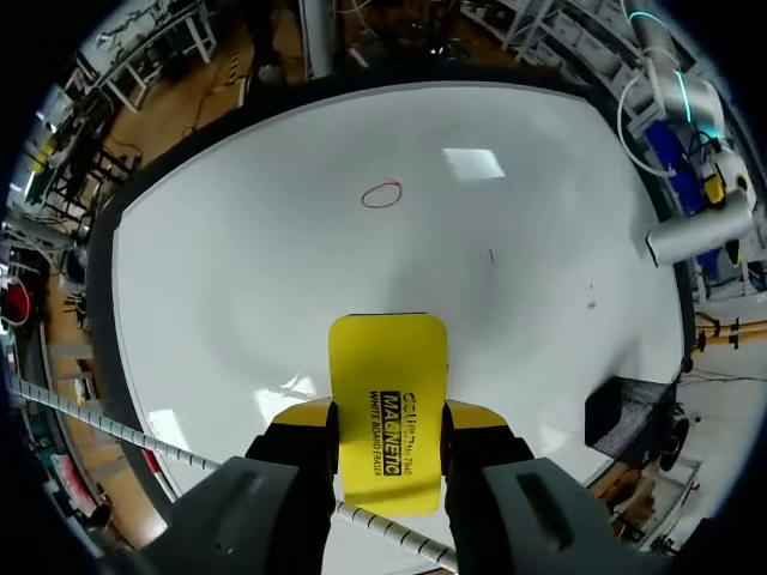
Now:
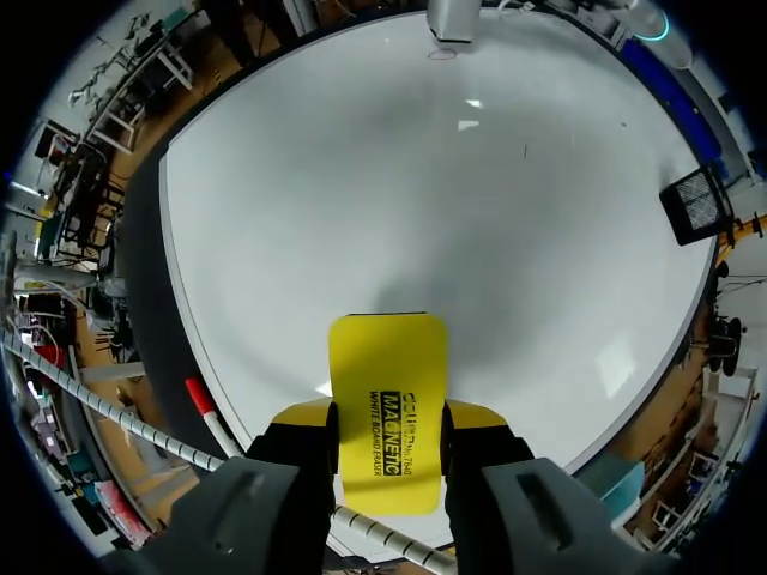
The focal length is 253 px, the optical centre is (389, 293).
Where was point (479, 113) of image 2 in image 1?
hidden
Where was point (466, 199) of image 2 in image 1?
hidden
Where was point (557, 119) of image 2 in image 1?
[486, 325]
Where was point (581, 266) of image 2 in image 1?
hidden
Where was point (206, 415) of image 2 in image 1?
[156, 473]
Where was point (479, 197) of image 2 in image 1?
hidden
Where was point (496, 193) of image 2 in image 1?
hidden
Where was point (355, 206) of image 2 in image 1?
[242, 402]
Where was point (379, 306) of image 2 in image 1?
hidden
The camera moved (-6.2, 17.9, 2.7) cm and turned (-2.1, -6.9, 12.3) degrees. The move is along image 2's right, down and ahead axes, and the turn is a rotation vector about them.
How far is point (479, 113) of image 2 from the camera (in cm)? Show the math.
In image 1: hidden, so can't triangulate
Depth by eye ≈ 17.6 cm
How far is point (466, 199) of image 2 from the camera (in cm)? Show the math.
In image 1: hidden, so can't triangulate
Depth by eye ≈ 17.0 cm
